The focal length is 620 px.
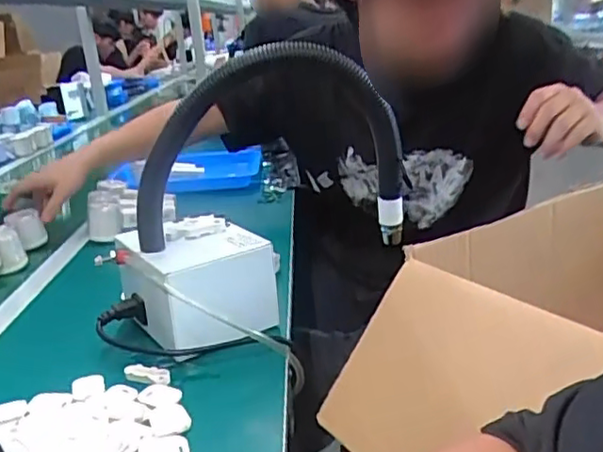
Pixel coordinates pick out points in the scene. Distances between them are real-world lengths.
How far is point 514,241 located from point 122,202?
0.667 meters

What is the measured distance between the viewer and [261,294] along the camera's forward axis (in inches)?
26.33

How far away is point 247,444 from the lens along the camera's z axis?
0.523 m

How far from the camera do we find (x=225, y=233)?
0.701m

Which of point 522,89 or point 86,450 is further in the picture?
point 522,89

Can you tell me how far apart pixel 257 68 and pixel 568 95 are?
14.80 inches

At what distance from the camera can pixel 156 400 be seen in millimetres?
569

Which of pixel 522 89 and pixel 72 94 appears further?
pixel 72 94

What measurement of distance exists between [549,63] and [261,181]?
58.6 centimetres

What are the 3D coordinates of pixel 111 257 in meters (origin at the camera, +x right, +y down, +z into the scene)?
(-0.213, 0.036, 0.692)

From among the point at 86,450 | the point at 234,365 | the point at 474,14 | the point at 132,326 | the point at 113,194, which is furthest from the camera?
the point at 113,194

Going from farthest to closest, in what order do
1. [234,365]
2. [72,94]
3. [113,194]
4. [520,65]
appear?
1. [72,94]
2. [113,194]
3. [520,65]
4. [234,365]

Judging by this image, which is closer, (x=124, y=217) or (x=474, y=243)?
(x=474, y=243)

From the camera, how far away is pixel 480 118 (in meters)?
0.826

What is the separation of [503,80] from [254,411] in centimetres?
52.5

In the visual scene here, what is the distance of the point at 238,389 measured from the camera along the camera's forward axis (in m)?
0.588

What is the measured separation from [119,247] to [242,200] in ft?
1.558

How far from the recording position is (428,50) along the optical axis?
84.6 cm

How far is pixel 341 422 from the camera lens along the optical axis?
557 mm

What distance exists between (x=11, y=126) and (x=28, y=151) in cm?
28.4

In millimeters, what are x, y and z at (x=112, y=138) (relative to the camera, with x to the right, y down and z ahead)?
(-318, -147, 1037)

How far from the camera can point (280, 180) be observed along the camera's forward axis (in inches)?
49.59

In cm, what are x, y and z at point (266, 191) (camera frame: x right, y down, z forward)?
(-6.8, -6.6, 118.7)
